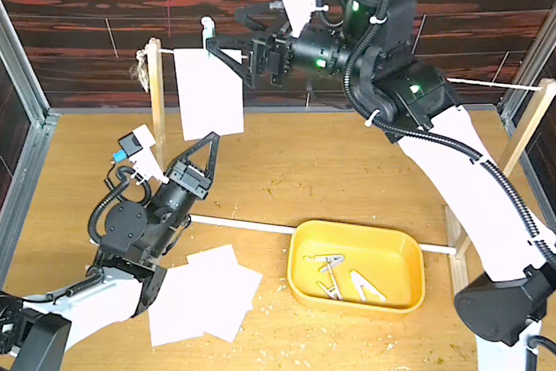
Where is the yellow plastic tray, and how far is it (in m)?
(344, 265), 0.961 m
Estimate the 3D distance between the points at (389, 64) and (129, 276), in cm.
42.2
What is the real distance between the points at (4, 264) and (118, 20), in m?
0.552
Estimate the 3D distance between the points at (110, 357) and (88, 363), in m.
0.037
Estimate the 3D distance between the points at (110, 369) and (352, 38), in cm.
68.8
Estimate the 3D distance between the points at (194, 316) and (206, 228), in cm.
18.7
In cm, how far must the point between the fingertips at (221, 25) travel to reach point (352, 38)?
18.0
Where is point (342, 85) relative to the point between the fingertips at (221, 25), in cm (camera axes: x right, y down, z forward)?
13.9, 8.7, -8.1
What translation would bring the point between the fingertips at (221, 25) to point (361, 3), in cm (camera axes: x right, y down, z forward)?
14.8, 1.2, -13.0
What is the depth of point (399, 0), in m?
0.486
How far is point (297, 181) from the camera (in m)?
1.095
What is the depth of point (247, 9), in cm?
64.0
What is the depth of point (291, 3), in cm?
54.6
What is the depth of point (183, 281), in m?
0.945
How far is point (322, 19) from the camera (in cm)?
56.3
